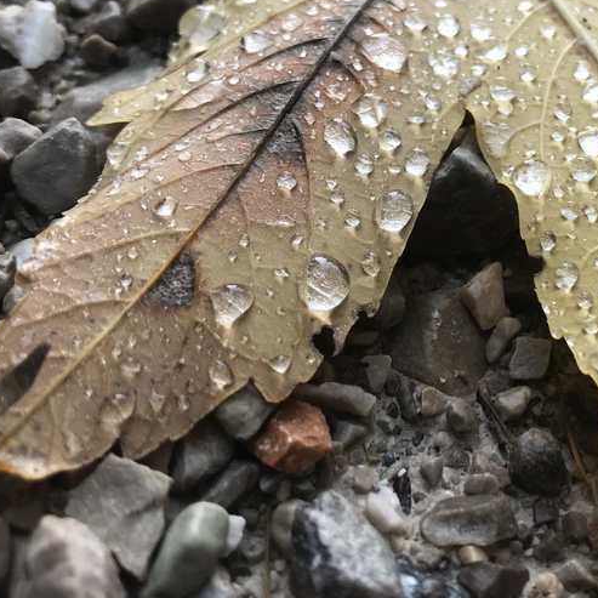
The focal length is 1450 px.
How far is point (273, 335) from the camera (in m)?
0.175
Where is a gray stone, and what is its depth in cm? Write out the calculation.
Pixel: (123, 508)
Edges: (104, 457), (146, 573)
Apparent size = sqrt((146 - 104)^2 + (573 - 457)^2) = 123 px
Physical size ≈ 1.4 cm
Distance from the camera = focal length * physical size / apparent size = 1450 * 1.4 / 123 = 16.5 cm
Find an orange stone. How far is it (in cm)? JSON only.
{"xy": [294, 438], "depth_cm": 17.7}
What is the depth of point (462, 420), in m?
0.188
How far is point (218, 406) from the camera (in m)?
0.176
